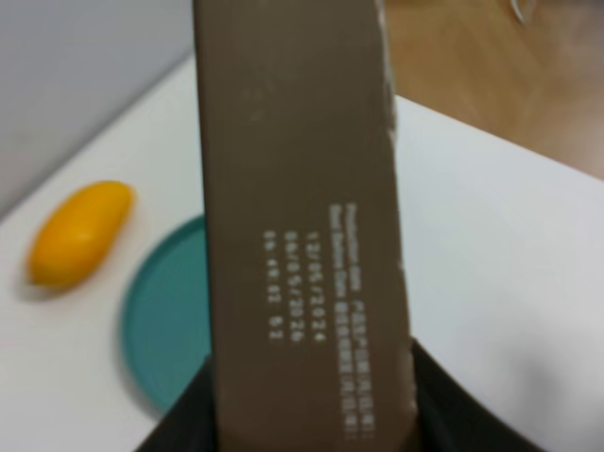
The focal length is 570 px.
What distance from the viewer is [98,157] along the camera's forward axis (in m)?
0.667

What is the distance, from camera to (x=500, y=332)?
1.615 ft

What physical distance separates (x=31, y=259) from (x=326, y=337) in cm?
50.8

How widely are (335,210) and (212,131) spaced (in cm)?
2.4

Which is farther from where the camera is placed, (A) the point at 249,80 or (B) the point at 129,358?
(B) the point at 129,358

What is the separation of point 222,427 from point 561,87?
5.491ft

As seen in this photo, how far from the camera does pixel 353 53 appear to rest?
0.094m

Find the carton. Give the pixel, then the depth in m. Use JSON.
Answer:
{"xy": [302, 216], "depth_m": 0.092}

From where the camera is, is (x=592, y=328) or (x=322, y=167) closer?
(x=322, y=167)

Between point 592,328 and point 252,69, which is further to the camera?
point 592,328

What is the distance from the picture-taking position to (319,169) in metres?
0.092

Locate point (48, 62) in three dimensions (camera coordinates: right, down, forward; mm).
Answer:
(-282, -182, 645)

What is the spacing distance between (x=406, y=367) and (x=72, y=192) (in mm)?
618

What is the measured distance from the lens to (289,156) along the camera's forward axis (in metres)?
0.093

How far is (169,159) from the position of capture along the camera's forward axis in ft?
2.135

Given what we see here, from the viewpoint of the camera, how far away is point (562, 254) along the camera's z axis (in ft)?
1.769

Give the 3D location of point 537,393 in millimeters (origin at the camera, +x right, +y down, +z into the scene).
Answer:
(186, 133, 462)

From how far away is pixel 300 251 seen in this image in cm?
9.1
